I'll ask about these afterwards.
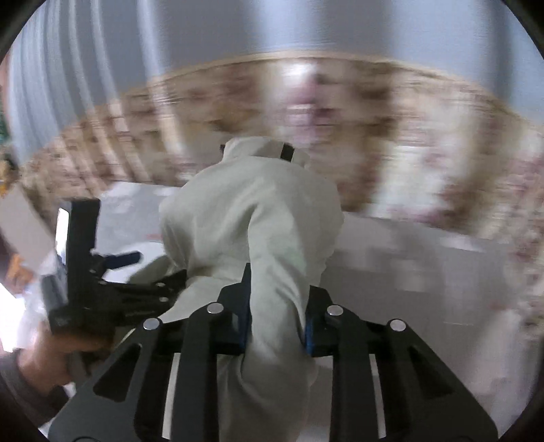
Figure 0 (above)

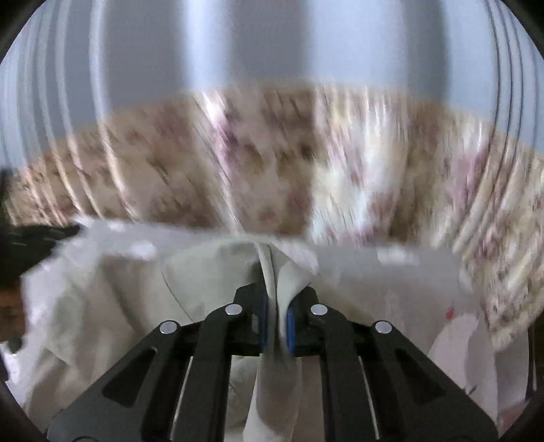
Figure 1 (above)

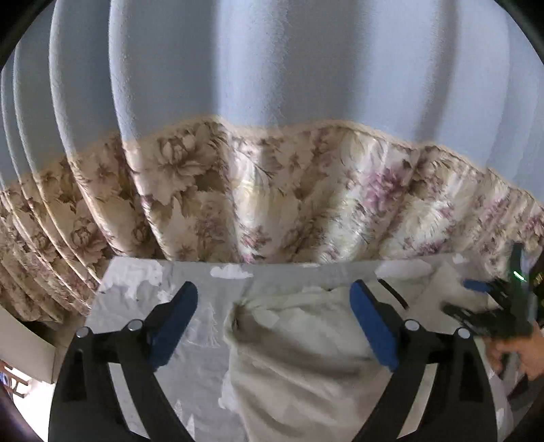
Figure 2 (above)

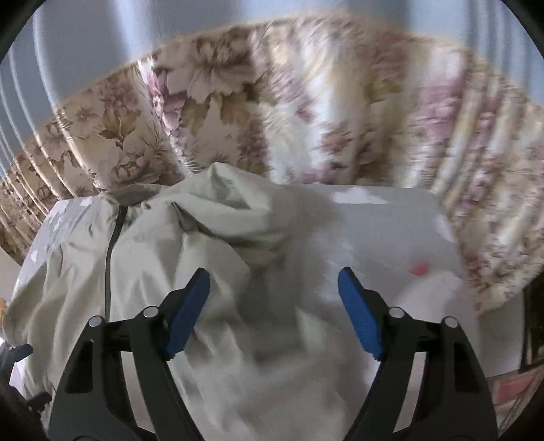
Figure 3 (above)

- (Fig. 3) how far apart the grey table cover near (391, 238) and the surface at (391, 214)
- about 4.0 centimeters
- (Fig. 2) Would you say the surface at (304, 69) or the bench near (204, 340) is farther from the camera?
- the bench near (204, 340)
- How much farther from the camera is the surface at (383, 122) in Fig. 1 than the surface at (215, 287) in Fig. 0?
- 11.6 centimeters
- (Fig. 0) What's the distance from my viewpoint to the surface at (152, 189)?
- about 45.1 centimeters
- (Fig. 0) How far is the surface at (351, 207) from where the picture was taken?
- about 46.1 centimeters
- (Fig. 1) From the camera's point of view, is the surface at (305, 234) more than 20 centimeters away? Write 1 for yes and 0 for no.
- 1
